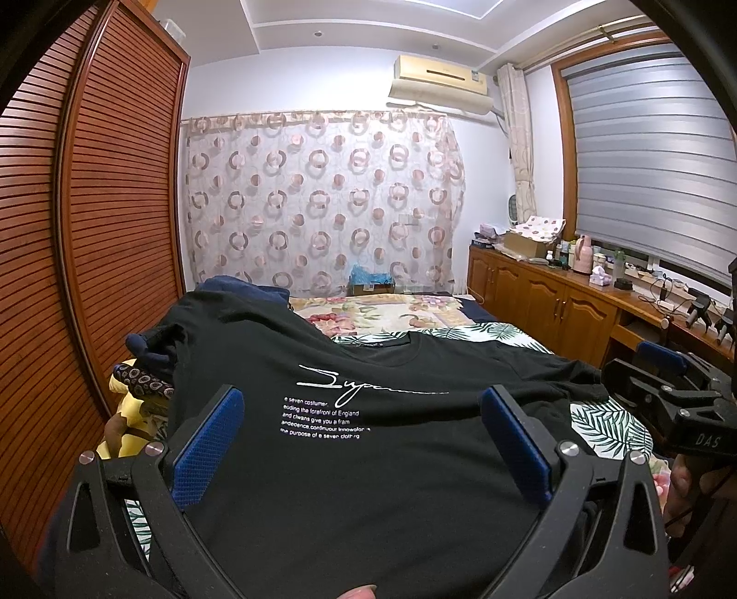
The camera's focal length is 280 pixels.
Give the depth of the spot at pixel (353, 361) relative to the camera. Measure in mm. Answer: 391 mm
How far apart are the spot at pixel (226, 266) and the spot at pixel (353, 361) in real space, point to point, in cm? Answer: 199.8 cm
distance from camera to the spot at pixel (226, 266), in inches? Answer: 80.4 in
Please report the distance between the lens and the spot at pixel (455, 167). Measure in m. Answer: 2.028 m
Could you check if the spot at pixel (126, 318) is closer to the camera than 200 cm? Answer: yes
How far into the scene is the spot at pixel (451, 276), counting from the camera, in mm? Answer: 2311 mm
